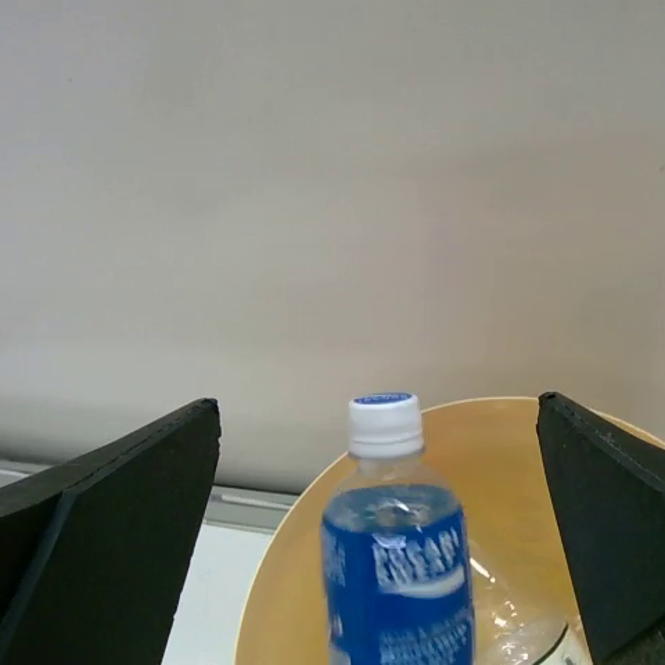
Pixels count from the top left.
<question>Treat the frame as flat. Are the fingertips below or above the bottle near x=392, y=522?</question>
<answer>above</answer>
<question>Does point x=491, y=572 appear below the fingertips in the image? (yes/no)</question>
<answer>yes</answer>
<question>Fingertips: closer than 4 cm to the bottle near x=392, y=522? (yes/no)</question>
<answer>no</answer>
